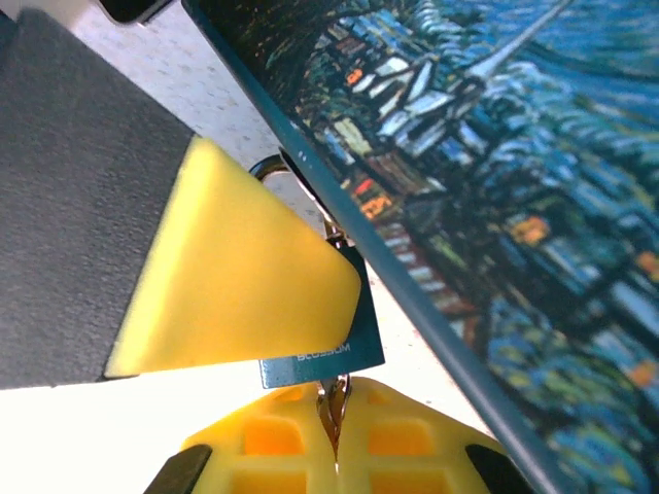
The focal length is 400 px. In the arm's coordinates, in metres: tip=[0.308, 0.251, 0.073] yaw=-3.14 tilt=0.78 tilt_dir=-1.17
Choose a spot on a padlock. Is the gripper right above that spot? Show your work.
Padlock: at (321, 356)
Going straight down, the gripper lands at: (396, 382)
Gap right in the image ≈ 0.004 m
Gap up in the image ≈ 0.010 m
Image right, in the arm's axes = (cos(yaw), sin(yaw)) = (cos(-3.14), sin(-3.14)) = (-1.000, -0.002)
Image up, in the arm's axes = (-sin(yaw), cos(yaw)) = (0.002, -1.000)
Move = gap right · image right + gap up · image up = 0.004 · (-1.000, -0.002) + 0.010 · (0.002, -1.000) = (-0.004, -0.010) m
Goal = tip + move = (0.308, 0.251) + (-0.004, -0.010) = (0.304, 0.241) m
Length of the move = √((-0.004)² + (-0.010)²) = 0.011 m
Lined up (within 0.02 m)? 0.011 < 0.02, so yes
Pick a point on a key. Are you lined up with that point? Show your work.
Key: at (333, 397)
Going straight down, the gripper lands at: (396, 382)
Gap right in the image ≈ 0.004 m
Gap up in the image ≈ 0.002 m
Image right, in the arm's axes = (cos(yaw), sin(yaw)) = (cos(-3.14), sin(-3.14)) = (-1.000, -0.002)
Image up, in the arm's axes = (-sin(yaw), cos(yaw)) = (0.002, -1.000)
Move = gap right · image right + gap up · image up = 0.004 · (-1.000, -0.002) + 0.002 · (0.002, -1.000) = (-0.004, -0.002) m
Goal = tip + move = (0.308, 0.251) + (-0.004, -0.002) = (0.304, 0.249) m
Length of the move = √((-0.004)² + (-0.002)²) = 0.004 m
Lined up (within 0.02 m)? 0.004 < 0.02, so yes
